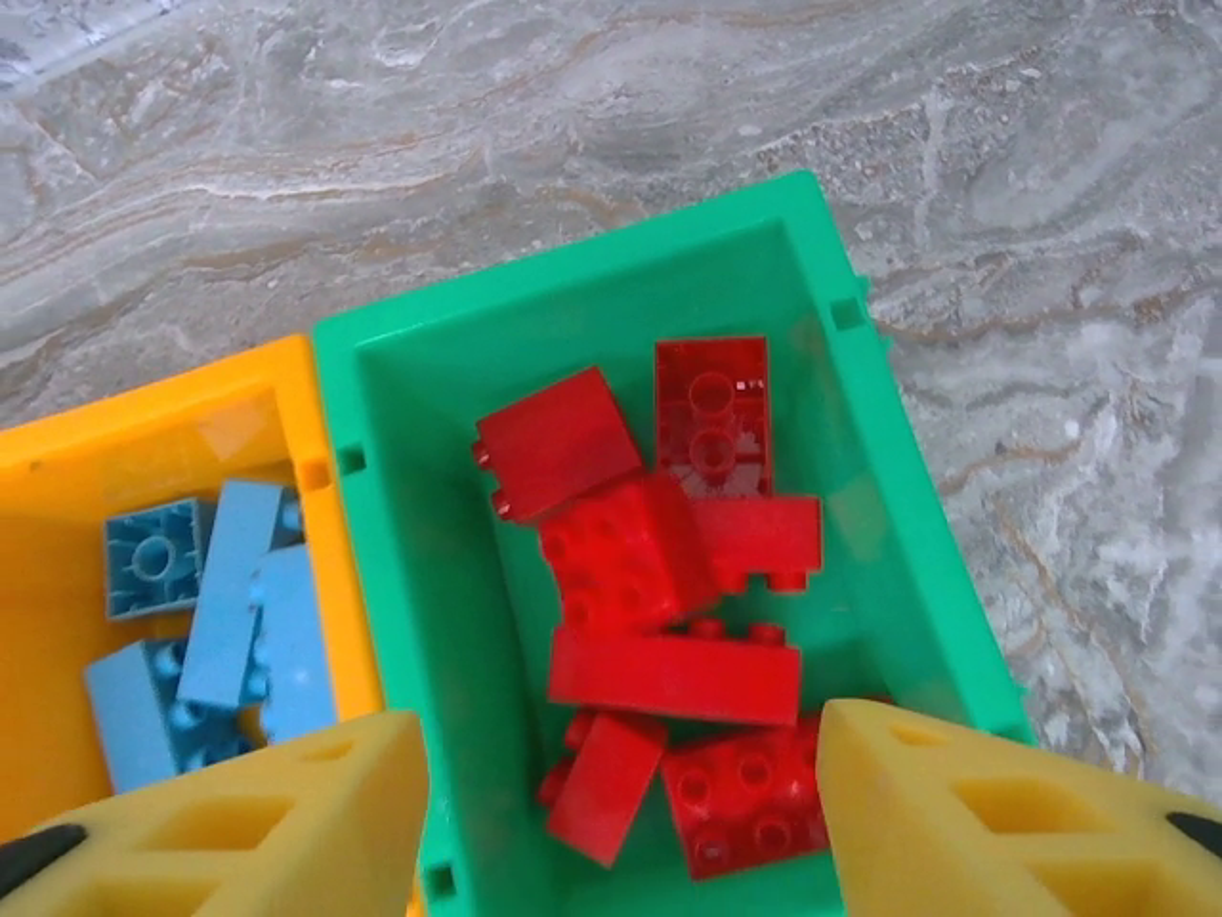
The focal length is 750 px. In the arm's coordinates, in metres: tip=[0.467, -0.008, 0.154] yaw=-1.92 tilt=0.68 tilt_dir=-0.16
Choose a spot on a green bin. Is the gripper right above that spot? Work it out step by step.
Green bin: pixel (573, 287)
Where the gripper would land: (682, 684)
Error right in the picture ≈ -0.017 m
Error up in the picture ≈ 0.088 m
Picture right, in the arm's axes = (cos(yaw), sin(yaw)) = (cos(-1.92), sin(-1.92)) = (-0.342, -0.940)
Picture up, in the arm's axes = (-sin(yaw), cos(yaw)) = (0.940, -0.342)
Move = error right × picture right + error up × picture up = -0.017 × (-0.342, -0.940) + 0.088 × (0.940, -0.342) = (0.089, -0.014) m
New position = tip + move = (0.467, -0.008) + (0.089, -0.014) = (0.556, -0.022) m
Distance to move = √(0.089² + (-0.014)²) = 0.090 m
Lined up (within 0.02 m)? 0.090 ≥ 0.02, so no
